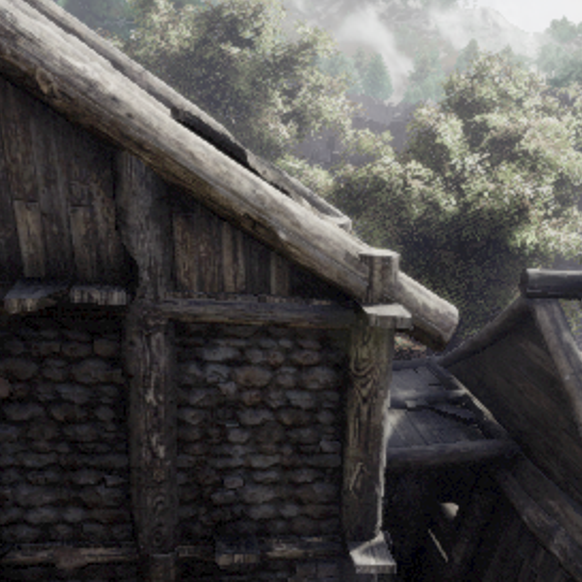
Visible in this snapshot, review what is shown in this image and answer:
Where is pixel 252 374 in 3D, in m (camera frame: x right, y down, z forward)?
(-0.41, 0.95, 7.52)

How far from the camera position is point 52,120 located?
6.88 m

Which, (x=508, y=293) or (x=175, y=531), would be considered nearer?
(x=175, y=531)

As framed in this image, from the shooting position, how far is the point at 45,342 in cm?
717

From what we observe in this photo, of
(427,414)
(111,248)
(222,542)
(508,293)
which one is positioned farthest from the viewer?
(508,293)

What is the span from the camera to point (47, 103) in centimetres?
677

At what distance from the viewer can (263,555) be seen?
25.6 feet

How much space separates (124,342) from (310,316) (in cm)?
193

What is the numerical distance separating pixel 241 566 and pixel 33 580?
2.38 m

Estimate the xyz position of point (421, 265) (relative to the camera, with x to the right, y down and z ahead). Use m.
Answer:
(3.30, -0.53, 17.46)

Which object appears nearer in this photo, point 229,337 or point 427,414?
point 229,337

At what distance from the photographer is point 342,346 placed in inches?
300

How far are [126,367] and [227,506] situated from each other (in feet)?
6.49

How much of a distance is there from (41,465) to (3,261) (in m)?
2.16

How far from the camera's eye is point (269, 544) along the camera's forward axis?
7.83 metres

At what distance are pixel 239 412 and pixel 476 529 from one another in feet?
19.0

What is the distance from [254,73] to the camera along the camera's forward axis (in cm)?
2151

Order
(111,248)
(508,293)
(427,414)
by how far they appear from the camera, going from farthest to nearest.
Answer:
(508,293)
(427,414)
(111,248)

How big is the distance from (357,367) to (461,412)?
5395 millimetres

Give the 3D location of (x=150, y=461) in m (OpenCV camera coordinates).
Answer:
(-1.52, 1.88, 7.36)

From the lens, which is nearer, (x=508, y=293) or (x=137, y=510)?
(x=137, y=510)

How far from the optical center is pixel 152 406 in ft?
23.8

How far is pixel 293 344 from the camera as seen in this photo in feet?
24.7
